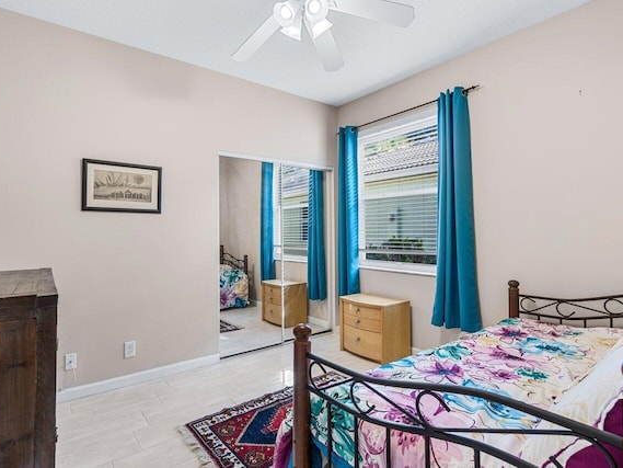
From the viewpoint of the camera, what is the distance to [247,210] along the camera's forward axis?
3.63 metres

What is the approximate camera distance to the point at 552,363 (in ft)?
5.72

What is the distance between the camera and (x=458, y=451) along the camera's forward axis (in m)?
1.03

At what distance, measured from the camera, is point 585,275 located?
7.95 ft

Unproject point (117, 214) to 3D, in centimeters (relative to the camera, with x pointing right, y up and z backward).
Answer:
(-155, 16, -269)

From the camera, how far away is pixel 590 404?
32.4 inches

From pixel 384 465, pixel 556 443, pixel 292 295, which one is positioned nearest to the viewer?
pixel 556 443

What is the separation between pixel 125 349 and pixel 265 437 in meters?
1.42

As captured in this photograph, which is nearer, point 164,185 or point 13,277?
point 13,277

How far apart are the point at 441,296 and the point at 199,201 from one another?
233 centimetres

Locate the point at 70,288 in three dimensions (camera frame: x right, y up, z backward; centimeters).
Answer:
(-178, -40, -247)

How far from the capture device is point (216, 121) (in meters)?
3.23

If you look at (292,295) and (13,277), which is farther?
(292,295)

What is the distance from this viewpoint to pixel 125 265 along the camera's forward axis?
272 cm

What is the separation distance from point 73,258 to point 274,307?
6.71 ft

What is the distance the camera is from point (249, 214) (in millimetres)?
3635

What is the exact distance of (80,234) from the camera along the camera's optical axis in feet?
8.25

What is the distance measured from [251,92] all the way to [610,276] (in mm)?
3289

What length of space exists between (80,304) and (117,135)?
4.38ft

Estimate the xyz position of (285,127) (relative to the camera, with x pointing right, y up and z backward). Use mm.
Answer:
(-293, 1163, -3749)

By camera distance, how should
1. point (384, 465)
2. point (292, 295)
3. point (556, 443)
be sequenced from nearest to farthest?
1. point (556, 443)
2. point (384, 465)
3. point (292, 295)

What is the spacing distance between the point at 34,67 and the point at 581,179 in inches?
153
